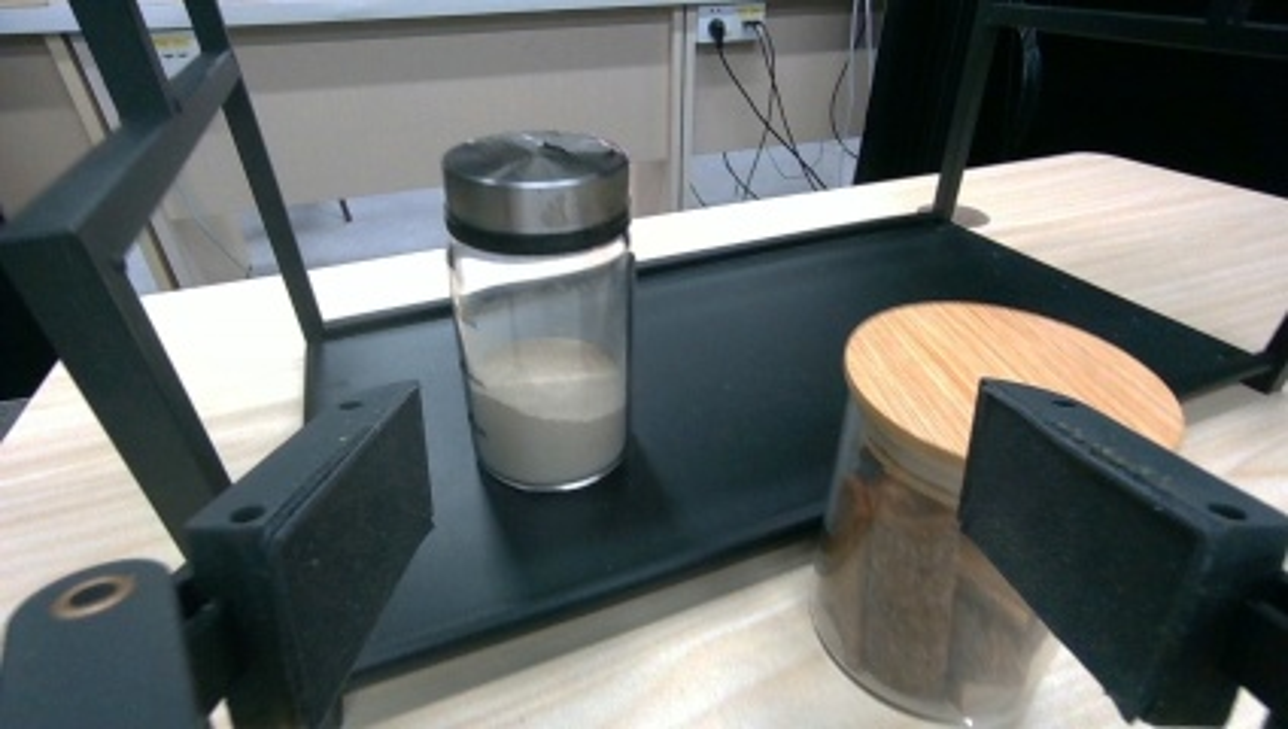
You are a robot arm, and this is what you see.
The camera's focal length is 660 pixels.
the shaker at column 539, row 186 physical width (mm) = 54
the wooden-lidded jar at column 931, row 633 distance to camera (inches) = 6
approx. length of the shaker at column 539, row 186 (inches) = 5
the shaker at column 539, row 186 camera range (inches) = 7
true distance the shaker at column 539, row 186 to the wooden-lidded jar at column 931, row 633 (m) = 0.15
